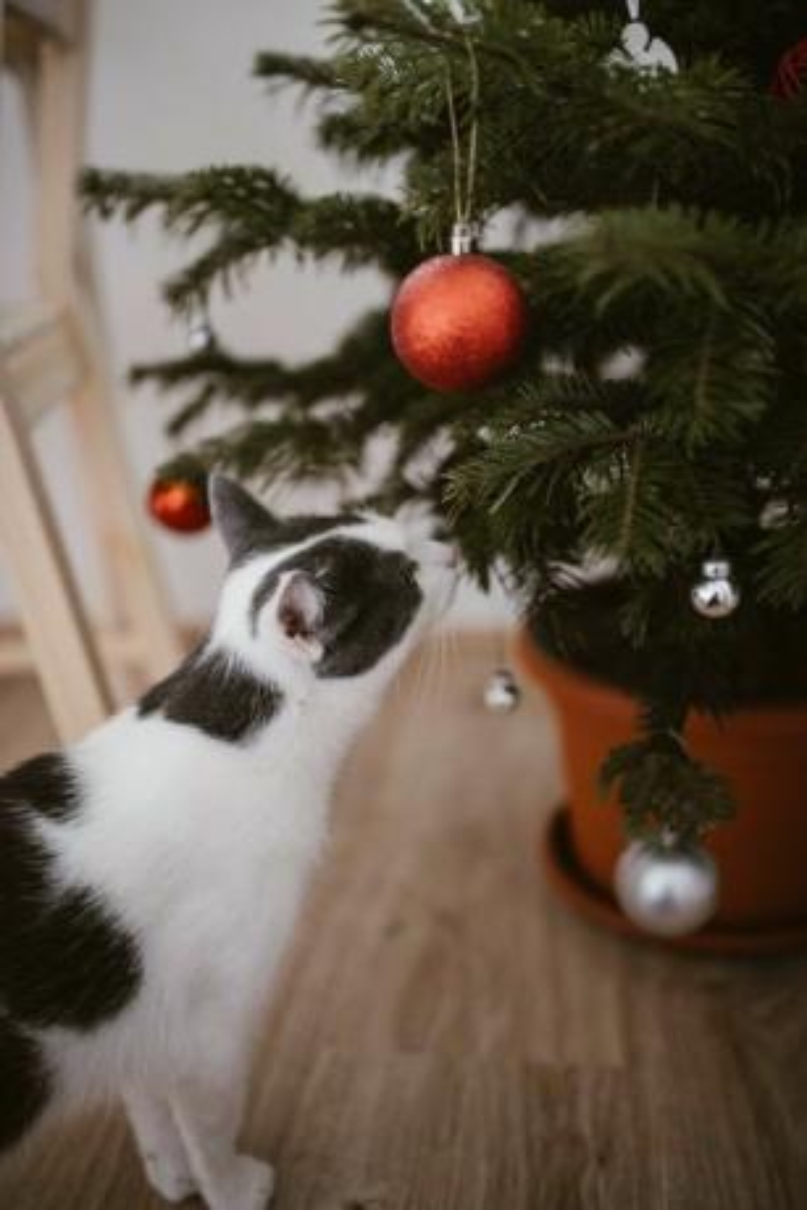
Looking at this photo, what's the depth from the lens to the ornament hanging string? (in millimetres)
675 mm.
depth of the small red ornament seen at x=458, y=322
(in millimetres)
665 mm.
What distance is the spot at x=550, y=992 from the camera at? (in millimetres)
968 mm.
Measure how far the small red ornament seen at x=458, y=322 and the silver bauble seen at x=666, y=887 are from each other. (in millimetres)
297 mm.
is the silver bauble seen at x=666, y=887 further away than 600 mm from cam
Yes.
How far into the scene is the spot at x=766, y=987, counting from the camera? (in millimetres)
959 mm.
